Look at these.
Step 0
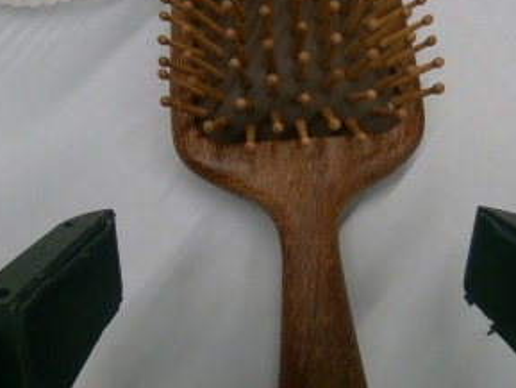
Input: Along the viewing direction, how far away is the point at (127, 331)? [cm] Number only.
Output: 11.9
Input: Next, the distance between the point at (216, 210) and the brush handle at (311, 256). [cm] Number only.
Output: 3.7
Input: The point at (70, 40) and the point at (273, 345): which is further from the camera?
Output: point at (70, 40)
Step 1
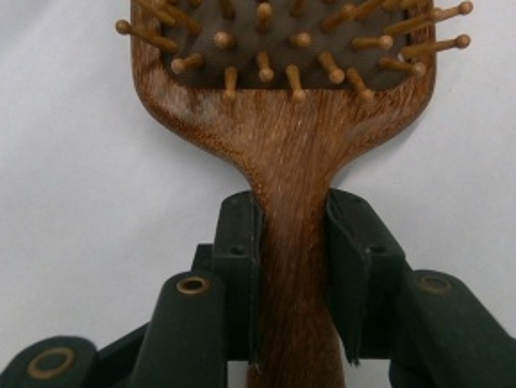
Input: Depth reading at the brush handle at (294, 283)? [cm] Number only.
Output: 8.3
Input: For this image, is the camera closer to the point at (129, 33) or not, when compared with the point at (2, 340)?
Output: Yes
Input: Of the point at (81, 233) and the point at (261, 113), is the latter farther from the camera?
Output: No
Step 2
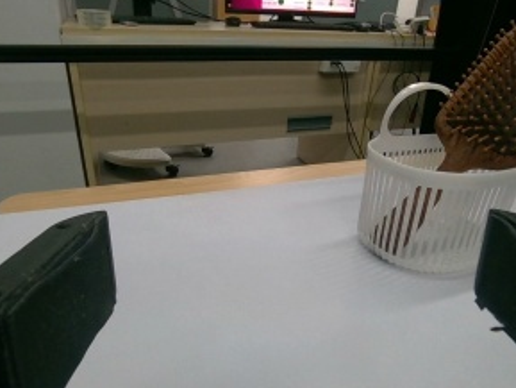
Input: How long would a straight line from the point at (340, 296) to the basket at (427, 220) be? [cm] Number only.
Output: 9.0
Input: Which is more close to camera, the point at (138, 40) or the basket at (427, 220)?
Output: basket at (427, 220)
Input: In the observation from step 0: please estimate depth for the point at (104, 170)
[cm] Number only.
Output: 13.6
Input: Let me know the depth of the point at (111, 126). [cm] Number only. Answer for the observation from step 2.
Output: 137.4
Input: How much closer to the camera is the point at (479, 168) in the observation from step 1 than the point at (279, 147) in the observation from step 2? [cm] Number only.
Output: 228.3
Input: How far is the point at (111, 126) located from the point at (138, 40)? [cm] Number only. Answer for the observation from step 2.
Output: 31.5
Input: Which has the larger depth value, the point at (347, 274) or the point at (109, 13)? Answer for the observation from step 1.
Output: point at (109, 13)
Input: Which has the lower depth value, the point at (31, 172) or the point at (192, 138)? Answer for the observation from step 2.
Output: point at (31, 172)
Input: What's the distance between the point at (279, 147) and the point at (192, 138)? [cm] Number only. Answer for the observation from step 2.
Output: 97.0
